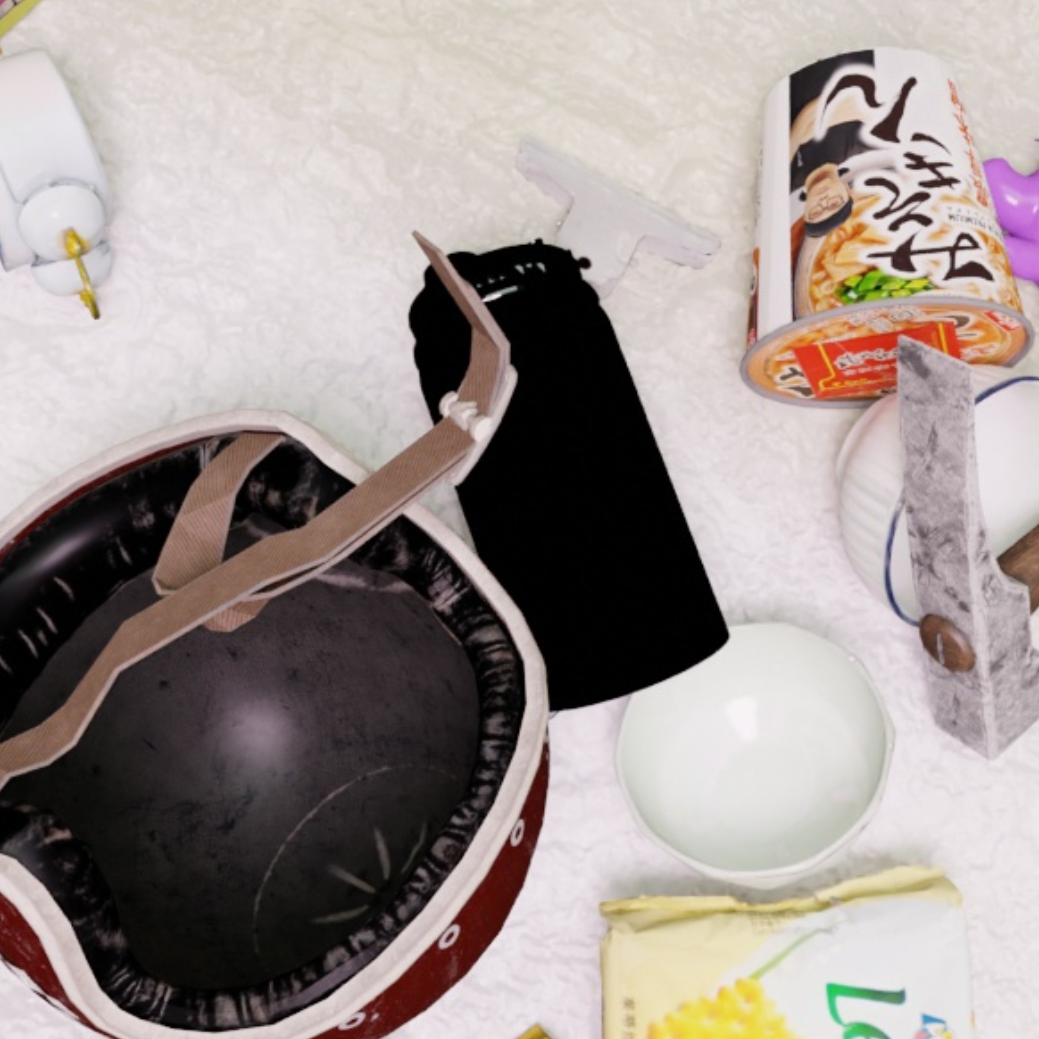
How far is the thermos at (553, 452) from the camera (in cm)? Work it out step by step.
Opposite edges: (472, 251), (640, 690)
Actual size across the view: about 19.6 cm
Size in pixels = sqrt((640 - 472)^2 + (690 - 251)^2) = 470 px
Focal length: about 1640 px
Distance = focal length * actual size / size in pixels = 1640 * 19.6 / 470 = 68.4 cm
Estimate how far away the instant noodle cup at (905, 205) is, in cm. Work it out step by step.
Opposite edges: (880, 48), (880, 397)
Actual size across the view: about 15.1 cm
Size in pixels = 397 - 48 = 349 px
Distance = focal length * actual size / size in pixels = 1640 * 15.1 / 349 = 71.0 cm
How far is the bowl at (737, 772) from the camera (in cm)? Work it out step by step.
Opposite edges: (613, 754), (892, 754)
Actual size across the view: about 12.0 cm
Size in pixels = 892 - 613 = 279 px
Distance = focal length * actual size / size in pixels = 1640 * 12.0 / 279 = 70.5 cm
